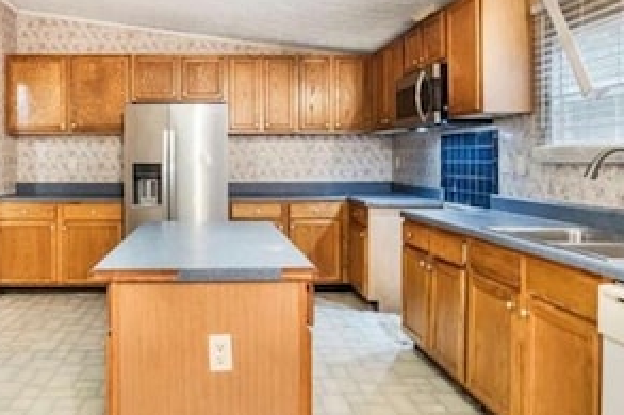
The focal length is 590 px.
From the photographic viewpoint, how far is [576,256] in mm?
2130

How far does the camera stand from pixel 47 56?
16.2 ft

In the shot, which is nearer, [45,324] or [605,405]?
[605,405]

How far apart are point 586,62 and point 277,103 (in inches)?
113

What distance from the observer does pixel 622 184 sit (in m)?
2.75

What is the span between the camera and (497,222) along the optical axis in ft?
10.5

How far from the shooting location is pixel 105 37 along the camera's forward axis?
16.9ft

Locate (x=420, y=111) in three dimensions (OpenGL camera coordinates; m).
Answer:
(0.68, 0.64, -3.94)

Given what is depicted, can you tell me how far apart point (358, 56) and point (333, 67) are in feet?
0.86

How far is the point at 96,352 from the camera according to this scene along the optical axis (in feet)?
11.5

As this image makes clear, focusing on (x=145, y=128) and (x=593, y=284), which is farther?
(x=145, y=128)

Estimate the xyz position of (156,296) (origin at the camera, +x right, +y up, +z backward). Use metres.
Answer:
(-0.48, -0.27, -1.74)

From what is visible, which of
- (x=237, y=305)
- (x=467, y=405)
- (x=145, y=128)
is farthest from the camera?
(x=145, y=128)

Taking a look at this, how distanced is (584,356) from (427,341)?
4.47 feet

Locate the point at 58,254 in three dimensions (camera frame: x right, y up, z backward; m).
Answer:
(-2.20, -0.40, -4.81)

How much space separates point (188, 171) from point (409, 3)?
7.11 feet

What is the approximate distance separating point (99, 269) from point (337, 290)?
12.2 feet

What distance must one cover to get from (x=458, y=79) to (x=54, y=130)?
3.49 m

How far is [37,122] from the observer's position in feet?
16.3

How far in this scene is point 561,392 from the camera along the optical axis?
2293mm

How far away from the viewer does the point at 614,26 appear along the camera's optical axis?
2820mm

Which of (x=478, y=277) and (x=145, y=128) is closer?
(x=478, y=277)

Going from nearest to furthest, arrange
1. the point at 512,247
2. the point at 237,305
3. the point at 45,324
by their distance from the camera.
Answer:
the point at 237,305 < the point at 512,247 < the point at 45,324
